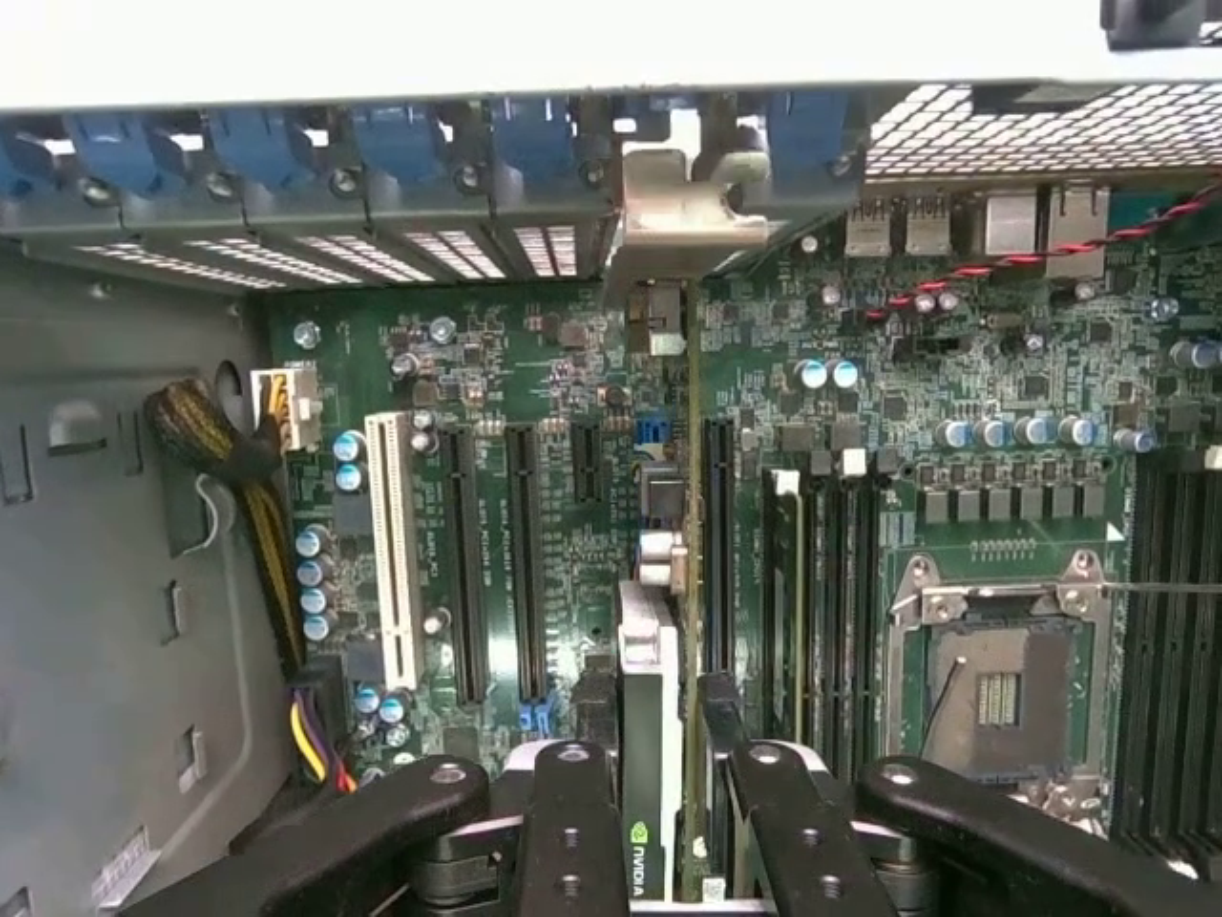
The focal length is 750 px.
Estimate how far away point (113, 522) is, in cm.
16.2
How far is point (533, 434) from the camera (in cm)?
22.9
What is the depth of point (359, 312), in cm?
23.1
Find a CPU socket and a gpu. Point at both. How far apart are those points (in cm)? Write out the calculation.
CPU socket: at (993, 679), depth ≈ 25.3 cm
Gpu: at (646, 736), depth ≈ 14.0 cm
Difference in the image plane ≈ 12.5 cm
Depth difference = 25.3 − 14.0 = 11.3 cm
Distance = √(difference in the image plane² + depth difference²) = √(12.5² + 11.3²) = 16.9 cm
